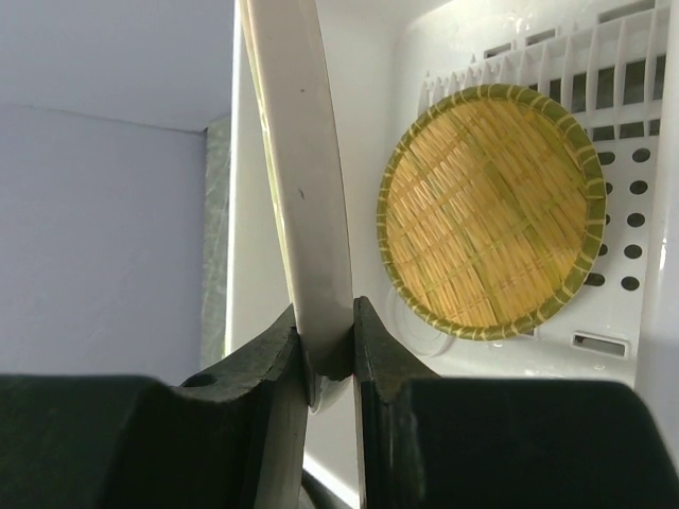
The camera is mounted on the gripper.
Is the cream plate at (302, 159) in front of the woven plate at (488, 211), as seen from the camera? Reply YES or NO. YES.
